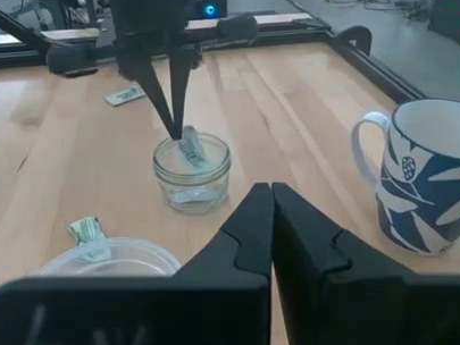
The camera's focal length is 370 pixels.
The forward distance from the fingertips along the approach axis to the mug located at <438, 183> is 13.3 cm.
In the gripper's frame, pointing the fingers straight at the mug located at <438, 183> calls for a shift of 12.7 cm to the right and 6.0 cm down.
